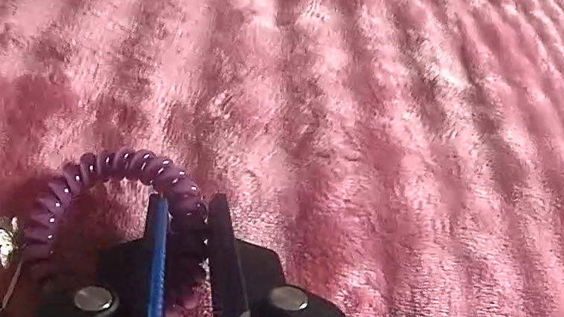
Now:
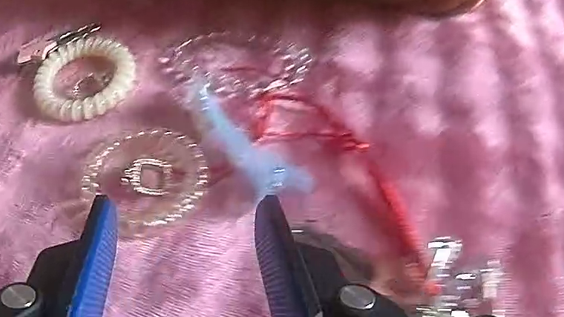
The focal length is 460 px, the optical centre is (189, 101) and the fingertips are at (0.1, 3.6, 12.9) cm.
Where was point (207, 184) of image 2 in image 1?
out of view
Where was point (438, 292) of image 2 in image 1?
out of view
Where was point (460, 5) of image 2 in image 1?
out of view
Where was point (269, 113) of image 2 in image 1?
out of view
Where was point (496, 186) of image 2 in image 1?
[66, 135]
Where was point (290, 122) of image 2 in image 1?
out of view
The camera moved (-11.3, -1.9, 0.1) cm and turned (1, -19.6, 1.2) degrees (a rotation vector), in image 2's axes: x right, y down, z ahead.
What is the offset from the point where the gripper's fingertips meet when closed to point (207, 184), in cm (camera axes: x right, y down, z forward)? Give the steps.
Same point in image 1: out of view, so can't triangulate
Depth: about 17.5 cm
Right of the camera = (x - centre x) * depth / focal length = (207 - 189) * 17.5 / 460 = 0.7 cm
Down from the camera = (y - centre y) * depth / focal length = (184 - 101) * 17.5 / 460 = 3.2 cm
From the fingertips = (right, down, depth) - fingertips = (0.7, 3.2, 17.5) - (0.1, 3.6, 12.9) = (0.6, -0.4, 4.6) cm
If I closed now, would that point be between the fingertips? no
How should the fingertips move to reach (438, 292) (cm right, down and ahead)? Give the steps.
Same point in image 1: out of view, so can't triangulate
Depth: about 12.3 cm
Right of the camera: about 8.0 cm
Down from the camera: about 6.2 cm
From the fingertips = (right, down, depth) - fingertips = (8.0, 6.2, 12.3) - (0.1, 3.6, 12.9) = (7.9, 2.6, -0.6) cm
If I closed now, would that point be between the fingertips? no
